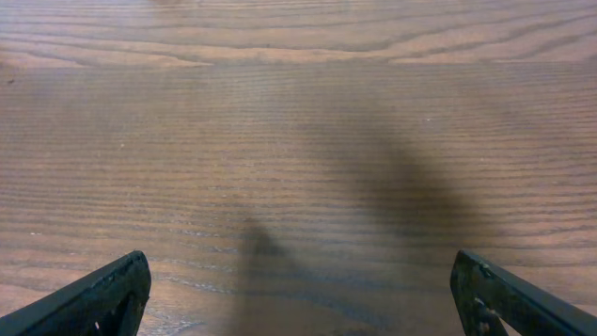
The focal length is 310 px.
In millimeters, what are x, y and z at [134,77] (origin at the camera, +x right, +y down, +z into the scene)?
(-129, -71, 237)

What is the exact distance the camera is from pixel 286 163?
0.621ft

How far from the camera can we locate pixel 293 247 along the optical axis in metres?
0.162

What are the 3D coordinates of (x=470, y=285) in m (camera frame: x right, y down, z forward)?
(0.049, 0.033, 0.086)

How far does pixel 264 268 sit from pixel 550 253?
0.477 ft

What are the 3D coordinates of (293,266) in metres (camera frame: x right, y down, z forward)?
(-0.002, 0.051, 0.156)

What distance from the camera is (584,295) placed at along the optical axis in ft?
0.473

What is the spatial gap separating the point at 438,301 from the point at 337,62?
0.175 meters

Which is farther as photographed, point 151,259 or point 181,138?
point 181,138

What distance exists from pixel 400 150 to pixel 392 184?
2.6 centimetres

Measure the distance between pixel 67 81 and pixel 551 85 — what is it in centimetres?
36.3

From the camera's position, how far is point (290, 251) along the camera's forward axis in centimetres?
16.0

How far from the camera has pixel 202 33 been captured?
10.38 inches

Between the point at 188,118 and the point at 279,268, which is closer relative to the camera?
the point at 279,268

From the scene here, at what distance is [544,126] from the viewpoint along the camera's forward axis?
0.644 ft

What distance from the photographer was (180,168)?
0.626ft

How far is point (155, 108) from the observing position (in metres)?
0.218

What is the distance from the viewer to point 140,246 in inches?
6.49

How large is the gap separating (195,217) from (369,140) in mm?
116

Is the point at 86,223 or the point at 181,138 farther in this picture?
the point at 181,138

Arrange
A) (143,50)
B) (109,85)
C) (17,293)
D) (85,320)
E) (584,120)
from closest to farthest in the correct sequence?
1. (85,320)
2. (17,293)
3. (584,120)
4. (109,85)
5. (143,50)

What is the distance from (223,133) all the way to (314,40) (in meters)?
0.113

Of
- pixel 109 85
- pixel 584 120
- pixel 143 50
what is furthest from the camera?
pixel 143 50
